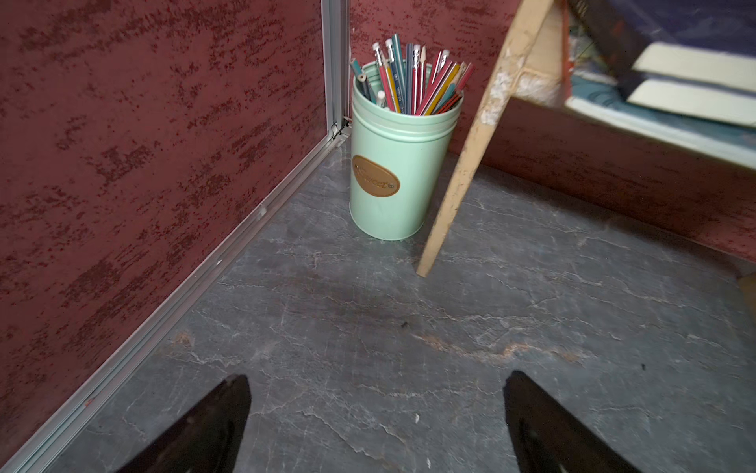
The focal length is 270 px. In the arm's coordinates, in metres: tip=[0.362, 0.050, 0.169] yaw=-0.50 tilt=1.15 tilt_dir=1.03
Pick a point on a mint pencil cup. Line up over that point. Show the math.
Mint pencil cup: pixel (398, 164)
Going straight down, the gripper lands at: (355, 430)
Gap right in the picture ≈ 0.027 m
Gap up in the picture ≈ 0.184 m
Picture right, in the arm's axes = (cos(yaw), sin(yaw)) = (cos(-0.50), sin(-0.50)) = (0.878, -0.479)
Picture up, in the arm's axes = (-sin(yaw), cos(yaw)) = (0.479, 0.878)
Move = gap right × picture right + gap up × picture up = 0.027 × (0.878, -0.479) + 0.184 × (0.479, 0.878) = (0.112, 0.149) m
Target = tip + move = (0.362, 0.050) + (0.112, 0.149) = (0.474, 0.199) m
Distance to move = √(0.112² + 0.149²) = 0.186 m
Lined up already (within 0.02 m)? 0.186 ≥ 0.02, so no
